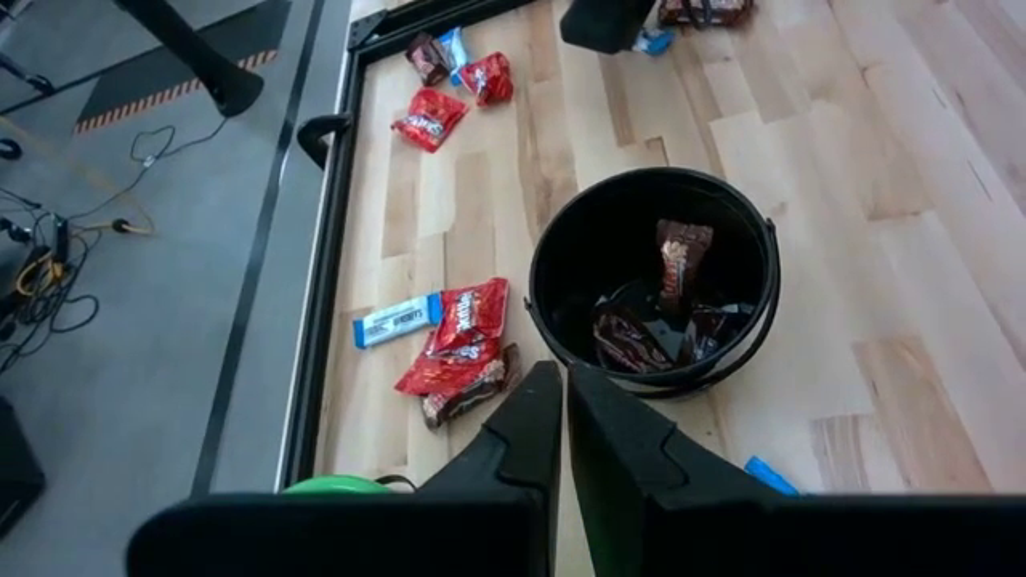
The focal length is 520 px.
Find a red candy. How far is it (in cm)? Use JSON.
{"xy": [436, 112], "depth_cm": 61.6}
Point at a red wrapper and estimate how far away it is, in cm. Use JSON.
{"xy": [472, 322], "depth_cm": 44.9}
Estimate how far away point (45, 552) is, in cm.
168.1
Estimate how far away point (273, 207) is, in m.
2.075
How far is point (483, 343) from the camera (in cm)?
44.9
